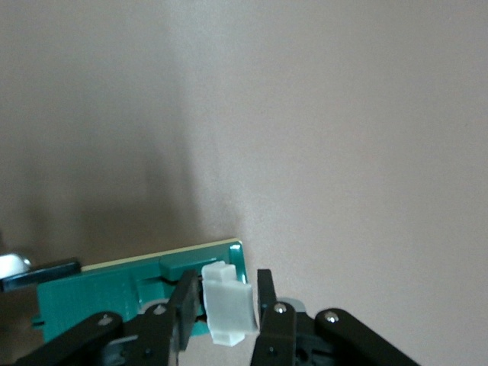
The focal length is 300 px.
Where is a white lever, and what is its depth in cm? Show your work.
Location: (227, 309)
Endpoints: (204, 306), (253, 300)
Span in the image = sqrt((253 - 204)**2 + (306 - 300)**2) = 49 px
Actual span ~ 2.5 cm
Depth = focal length * actual span / span in the image = 300 * 2.5 / 49 = 15.3 cm
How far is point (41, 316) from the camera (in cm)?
16.3
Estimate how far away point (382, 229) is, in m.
0.240
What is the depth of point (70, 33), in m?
0.203
